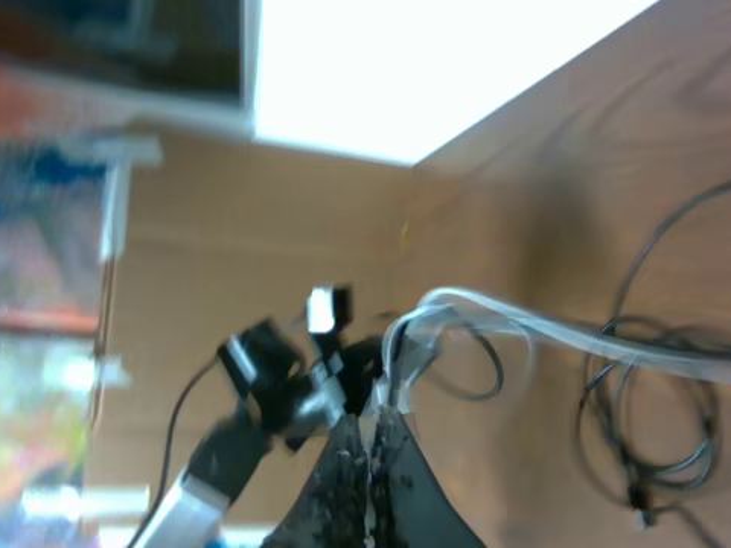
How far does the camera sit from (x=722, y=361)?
0.35 metres

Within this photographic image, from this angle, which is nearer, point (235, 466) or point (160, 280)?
point (235, 466)

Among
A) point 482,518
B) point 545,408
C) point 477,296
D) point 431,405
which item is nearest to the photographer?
point 545,408

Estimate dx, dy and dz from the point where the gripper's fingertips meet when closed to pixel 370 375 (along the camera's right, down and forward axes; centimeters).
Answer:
(0.7, 5.7, 35.3)

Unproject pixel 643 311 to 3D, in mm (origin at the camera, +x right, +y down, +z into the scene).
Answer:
(238, 32, 426)

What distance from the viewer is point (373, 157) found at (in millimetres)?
1080

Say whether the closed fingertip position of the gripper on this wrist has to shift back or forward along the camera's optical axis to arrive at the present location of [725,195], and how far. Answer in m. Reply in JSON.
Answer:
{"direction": "forward", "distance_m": 0.270}

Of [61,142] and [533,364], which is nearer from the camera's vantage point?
[533,364]

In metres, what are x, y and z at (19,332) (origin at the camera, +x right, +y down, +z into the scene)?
(-0.664, 0.112, 0.928)

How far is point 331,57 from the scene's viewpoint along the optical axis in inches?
25.65

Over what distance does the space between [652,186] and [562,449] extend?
0.27 meters

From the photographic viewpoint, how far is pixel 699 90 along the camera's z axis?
1.294 ft

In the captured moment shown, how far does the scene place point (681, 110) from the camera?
410mm

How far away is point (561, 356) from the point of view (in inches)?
20.64

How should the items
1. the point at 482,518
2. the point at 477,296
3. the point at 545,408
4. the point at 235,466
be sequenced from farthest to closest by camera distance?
the point at 477,296, the point at 482,518, the point at 545,408, the point at 235,466

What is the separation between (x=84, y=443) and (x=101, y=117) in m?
0.64

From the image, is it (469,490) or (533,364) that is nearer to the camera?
(533,364)

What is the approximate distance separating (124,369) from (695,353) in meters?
0.95

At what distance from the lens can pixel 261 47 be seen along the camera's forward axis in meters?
0.65

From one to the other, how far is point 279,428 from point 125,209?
68.3cm

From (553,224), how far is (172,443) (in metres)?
0.83

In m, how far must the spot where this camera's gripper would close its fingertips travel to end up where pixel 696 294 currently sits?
0.38

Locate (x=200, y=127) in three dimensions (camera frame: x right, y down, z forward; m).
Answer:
(-0.336, -0.299, 0.995)

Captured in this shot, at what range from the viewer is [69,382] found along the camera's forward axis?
0.95m

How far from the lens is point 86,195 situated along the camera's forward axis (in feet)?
3.12

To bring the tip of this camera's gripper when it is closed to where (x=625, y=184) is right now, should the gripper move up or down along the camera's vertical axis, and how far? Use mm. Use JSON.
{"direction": "up", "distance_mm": 118}

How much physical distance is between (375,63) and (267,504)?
845 mm
